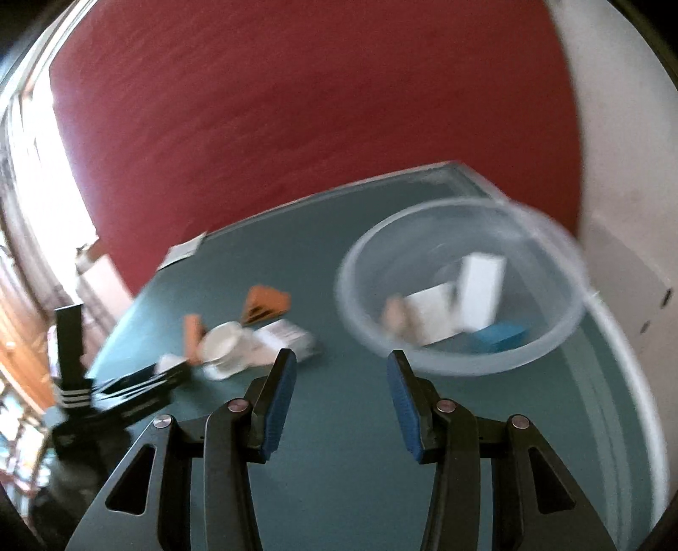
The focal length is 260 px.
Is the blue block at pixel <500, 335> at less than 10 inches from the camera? Yes
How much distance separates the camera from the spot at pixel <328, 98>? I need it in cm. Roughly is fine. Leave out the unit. 47
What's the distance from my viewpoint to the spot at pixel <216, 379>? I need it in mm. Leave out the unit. 231
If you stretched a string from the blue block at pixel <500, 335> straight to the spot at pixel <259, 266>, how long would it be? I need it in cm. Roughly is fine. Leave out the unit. 33
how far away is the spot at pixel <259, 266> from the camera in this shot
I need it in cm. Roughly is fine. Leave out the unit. 38
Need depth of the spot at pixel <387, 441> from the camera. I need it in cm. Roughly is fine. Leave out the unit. 15
